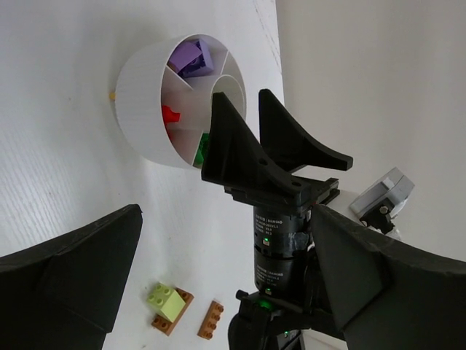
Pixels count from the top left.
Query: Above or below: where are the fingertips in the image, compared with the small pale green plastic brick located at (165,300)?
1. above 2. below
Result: 1
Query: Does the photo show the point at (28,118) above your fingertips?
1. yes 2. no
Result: 1
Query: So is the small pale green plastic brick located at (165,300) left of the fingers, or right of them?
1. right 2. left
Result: 2
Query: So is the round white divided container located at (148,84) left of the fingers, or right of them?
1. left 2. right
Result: 1
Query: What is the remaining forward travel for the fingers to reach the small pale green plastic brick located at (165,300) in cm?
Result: 3.3 cm
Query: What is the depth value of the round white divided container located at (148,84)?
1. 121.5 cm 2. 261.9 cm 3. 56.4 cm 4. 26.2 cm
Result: 4
